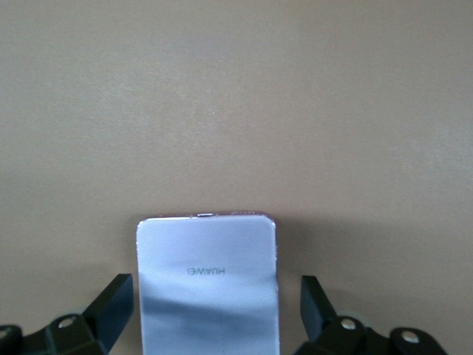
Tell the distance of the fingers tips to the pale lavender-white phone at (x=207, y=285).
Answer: 15mm.
